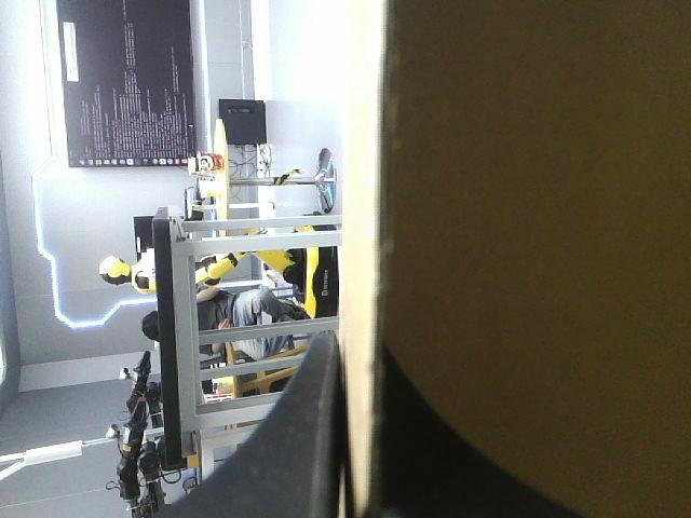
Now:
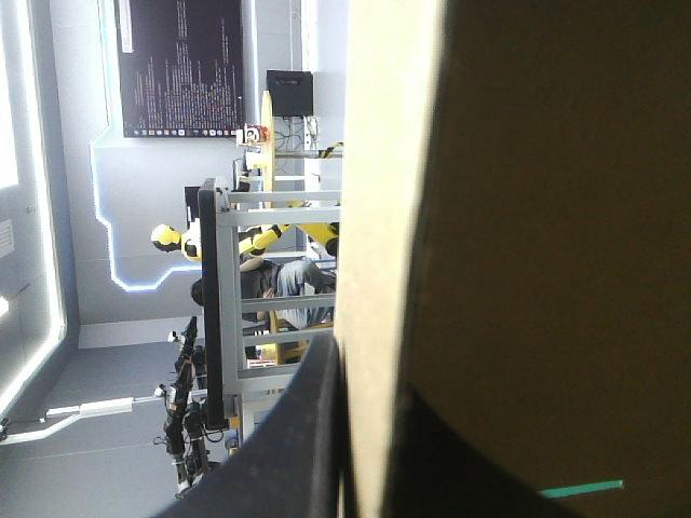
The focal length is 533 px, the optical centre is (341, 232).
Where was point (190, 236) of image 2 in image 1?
[141, 268]
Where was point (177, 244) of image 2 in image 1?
[127, 276]
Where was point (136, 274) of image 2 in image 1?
[82, 310]
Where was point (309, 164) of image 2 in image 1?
[263, 191]
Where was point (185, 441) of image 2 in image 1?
[140, 484]
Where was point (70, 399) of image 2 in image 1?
[13, 446]
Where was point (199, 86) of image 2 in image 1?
[148, 115]
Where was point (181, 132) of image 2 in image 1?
[130, 161]
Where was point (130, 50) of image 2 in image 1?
[75, 78]
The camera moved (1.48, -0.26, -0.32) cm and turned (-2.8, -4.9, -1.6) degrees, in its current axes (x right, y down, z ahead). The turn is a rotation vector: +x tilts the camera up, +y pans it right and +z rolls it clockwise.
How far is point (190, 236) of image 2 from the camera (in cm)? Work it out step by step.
Same point in image 1: (141, 268)
Lens distortion: small
Corrected for the turn = (141, 268) rotated by (2.8, 4.9, 1.6) degrees = (191, 236)
Parallax in x = 191 - 190 = 1 px, too small to triangulate
Depth ≈ 346.5 cm
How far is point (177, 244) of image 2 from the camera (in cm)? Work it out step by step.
Same point in image 1: (127, 276)
Lens distortion: small
Corrected for the turn = (127, 276) rotated by (2.8, 4.9, 1.6) degrees = (178, 244)
Parallax in x = 178 - 177 = 1 px, too small to triangulate
Depth ≈ 352.6 cm
